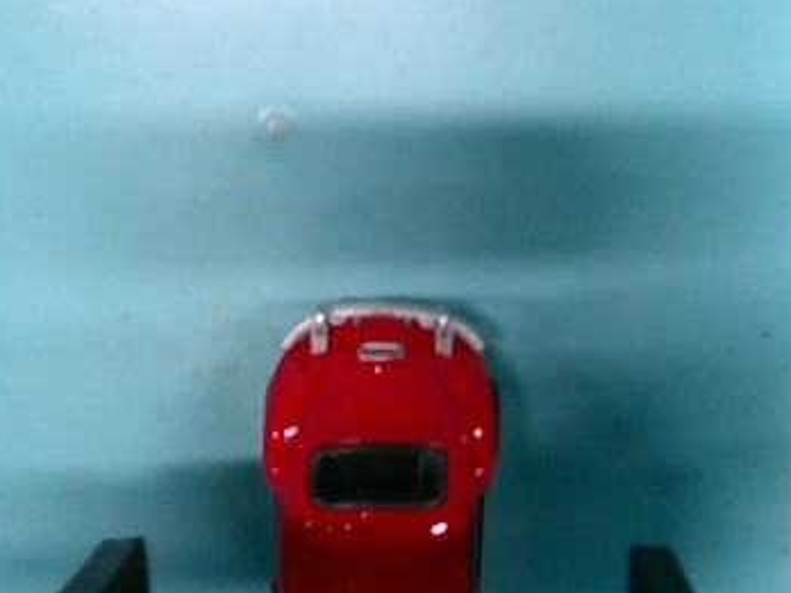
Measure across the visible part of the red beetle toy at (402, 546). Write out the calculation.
True span: about 3.9 cm
Edges: (278, 546), (480, 546)
Apparent span = 480 - 278 = 202 px
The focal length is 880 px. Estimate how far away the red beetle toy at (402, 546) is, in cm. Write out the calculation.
Distance = focal length * true span / apparent span = 880 * 3.9 / 202 = 17.0 cm
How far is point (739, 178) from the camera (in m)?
0.184
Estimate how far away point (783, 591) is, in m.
0.211
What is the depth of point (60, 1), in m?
0.168
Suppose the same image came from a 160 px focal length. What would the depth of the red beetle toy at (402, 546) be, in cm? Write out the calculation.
Distance = focal length * true span / apparent span = 160 * 3.9 / 202 = 3.1 cm
